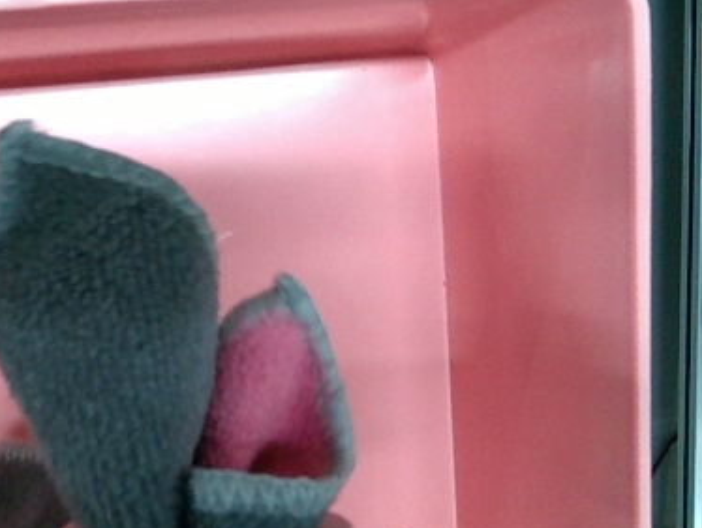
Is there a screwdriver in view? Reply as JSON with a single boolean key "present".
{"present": false}
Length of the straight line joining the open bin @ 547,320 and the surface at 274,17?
11.8 centimetres
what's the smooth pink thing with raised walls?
an open bin
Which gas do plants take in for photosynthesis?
carbon dioxide
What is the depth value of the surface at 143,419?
10.4 centimetres
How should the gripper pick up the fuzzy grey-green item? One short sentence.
Pinch a raised fold gently and lift slowly, since it is soft and will flop.
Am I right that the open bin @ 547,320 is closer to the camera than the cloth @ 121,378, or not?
nope
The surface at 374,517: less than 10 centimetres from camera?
nope
